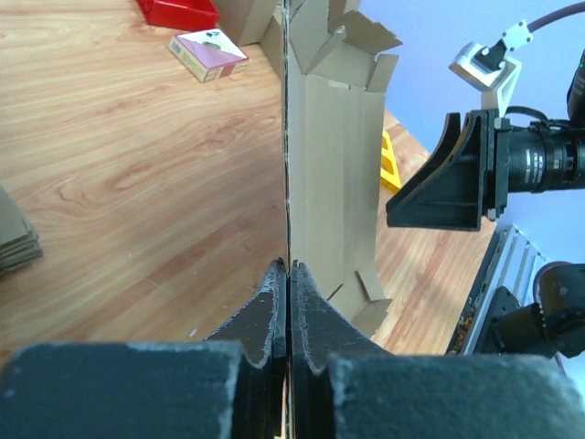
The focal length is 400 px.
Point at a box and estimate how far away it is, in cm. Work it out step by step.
Pixel: (204, 49)
Endpoints: (189, 34), (229, 74)
Size in pixels = sqrt((229 - 189)^2 + (74 - 34)^2) = 57 px
Physical size ≈ 7.1 cm
Depth = focal length * physical size / size in pixels = 400 * 7.1 / 57 = 49.8 cm
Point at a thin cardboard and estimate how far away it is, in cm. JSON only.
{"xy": [338, 70], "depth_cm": 29.9}
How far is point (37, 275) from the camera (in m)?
0.284
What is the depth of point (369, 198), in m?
0.381
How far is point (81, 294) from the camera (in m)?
0.293
